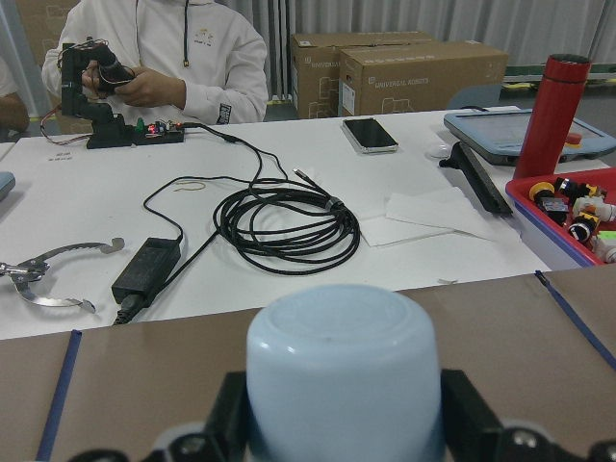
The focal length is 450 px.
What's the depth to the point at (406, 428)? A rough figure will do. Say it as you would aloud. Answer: twelve centimetres
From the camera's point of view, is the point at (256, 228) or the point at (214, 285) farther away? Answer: the point at (256, 228)
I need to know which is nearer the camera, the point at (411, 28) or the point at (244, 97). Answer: the point at (244, 97)
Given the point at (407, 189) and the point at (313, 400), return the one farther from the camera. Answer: the point at (407, 189)
